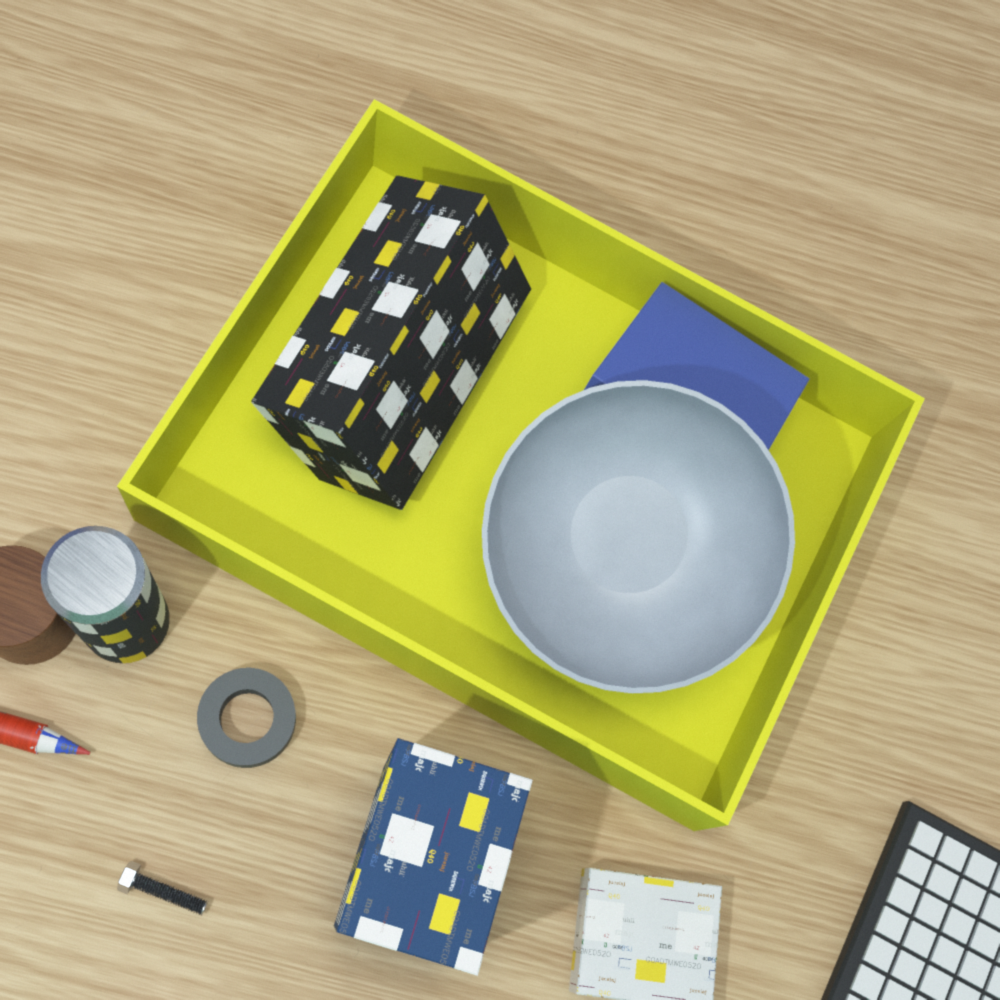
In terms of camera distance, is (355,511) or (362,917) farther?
(355,511)

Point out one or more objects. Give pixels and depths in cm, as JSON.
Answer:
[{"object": "can", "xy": [106, 593], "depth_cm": 71.5}]

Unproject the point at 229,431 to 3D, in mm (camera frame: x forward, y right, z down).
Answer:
(884, -174, -44)

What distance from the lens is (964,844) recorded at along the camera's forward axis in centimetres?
85.8

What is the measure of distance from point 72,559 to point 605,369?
1.068 ft

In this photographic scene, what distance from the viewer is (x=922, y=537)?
927mm

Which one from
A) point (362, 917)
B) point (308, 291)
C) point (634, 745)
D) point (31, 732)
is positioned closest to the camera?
point (362, 917)

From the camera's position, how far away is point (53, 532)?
0.855 meters

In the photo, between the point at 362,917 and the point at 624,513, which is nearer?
the point at 362,917

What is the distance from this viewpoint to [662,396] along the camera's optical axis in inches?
31.16

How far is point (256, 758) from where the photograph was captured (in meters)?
0.814

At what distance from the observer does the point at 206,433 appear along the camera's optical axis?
0.881m

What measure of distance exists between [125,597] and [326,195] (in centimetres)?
30.3

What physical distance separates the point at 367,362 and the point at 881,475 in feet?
1.069

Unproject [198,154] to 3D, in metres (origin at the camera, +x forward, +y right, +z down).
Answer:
(0.938, -0.206, -0.236)

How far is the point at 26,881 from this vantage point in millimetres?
797

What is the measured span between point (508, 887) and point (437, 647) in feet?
0.498

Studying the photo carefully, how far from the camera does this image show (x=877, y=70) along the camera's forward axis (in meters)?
1.027
